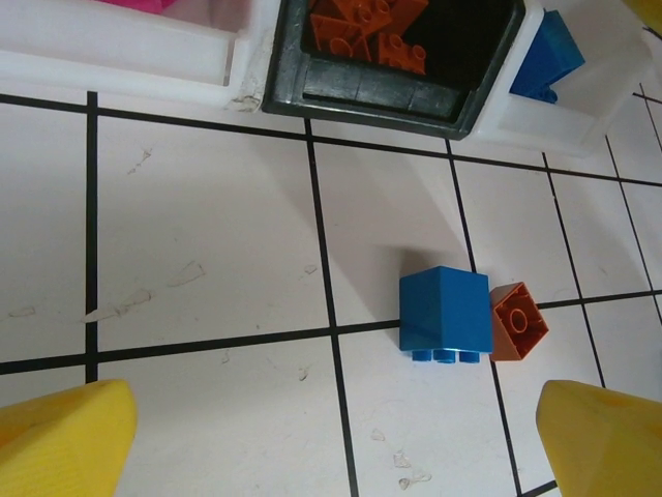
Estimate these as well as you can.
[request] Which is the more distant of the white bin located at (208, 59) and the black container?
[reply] The black container
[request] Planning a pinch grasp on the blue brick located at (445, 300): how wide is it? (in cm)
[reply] 4.3 cm
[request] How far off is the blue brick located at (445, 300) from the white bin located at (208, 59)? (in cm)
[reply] 14.2 cm
